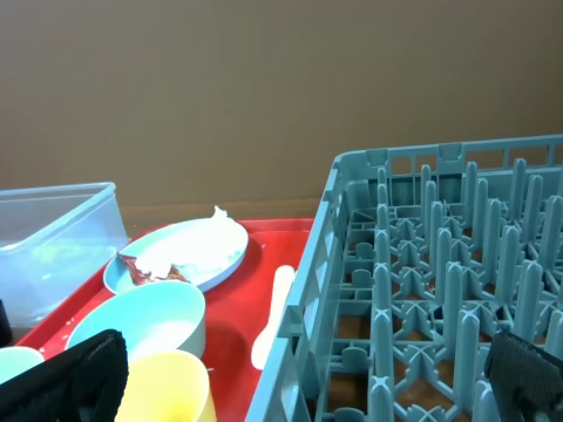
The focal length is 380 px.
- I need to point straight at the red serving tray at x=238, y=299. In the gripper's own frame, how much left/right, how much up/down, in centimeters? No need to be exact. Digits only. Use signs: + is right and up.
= -8, -19
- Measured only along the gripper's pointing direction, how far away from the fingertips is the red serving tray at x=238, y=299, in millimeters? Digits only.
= 271
